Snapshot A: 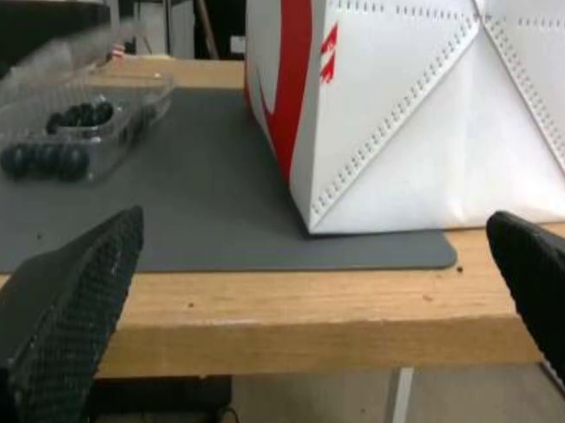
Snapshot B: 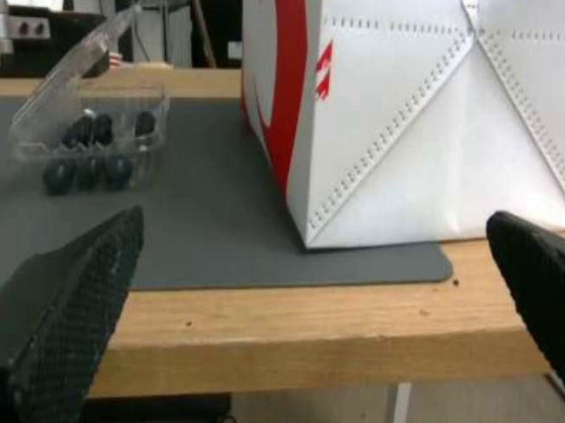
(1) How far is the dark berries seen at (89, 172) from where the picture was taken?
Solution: 31.1 centimeters
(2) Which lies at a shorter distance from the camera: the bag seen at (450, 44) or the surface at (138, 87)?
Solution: the bag seen at (450, 44)
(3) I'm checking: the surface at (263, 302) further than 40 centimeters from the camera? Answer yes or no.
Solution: no
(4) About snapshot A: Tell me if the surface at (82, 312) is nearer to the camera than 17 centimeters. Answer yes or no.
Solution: yes
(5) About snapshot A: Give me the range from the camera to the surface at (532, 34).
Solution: 24.3 centimeters
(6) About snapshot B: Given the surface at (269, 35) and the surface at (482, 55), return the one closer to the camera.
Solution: the surface at (482, 55)
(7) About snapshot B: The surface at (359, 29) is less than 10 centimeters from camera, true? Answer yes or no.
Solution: no
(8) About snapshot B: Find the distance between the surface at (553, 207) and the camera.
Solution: 27.7 centimeters
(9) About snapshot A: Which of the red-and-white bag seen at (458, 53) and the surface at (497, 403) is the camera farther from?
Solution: the surface at (497, 403)
